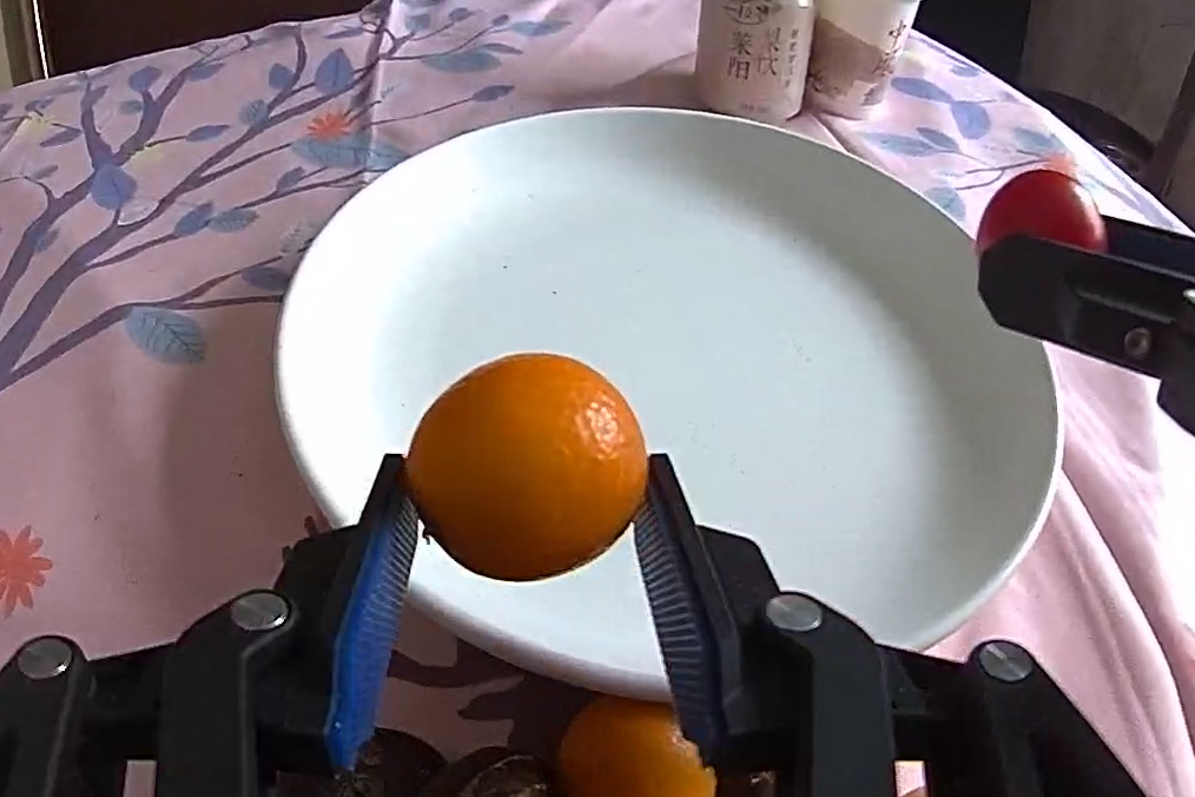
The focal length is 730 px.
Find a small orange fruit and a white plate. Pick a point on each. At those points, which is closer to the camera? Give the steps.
Small orange fruit: pixel (529, 455), depth ≈ 10.1 cm
White plate: pixel (791, 327), depth ≈ 25.4 cm
Compare the depths: 10.1 < 25.4
Answer: small orange fruit
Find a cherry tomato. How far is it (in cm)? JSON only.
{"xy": [1047, 205], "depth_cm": 11.5}
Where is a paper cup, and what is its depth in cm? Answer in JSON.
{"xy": [863, 2], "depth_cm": 33.8}
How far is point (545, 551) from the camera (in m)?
0.101
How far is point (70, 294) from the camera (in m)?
0.275
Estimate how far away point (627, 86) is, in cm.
41.5
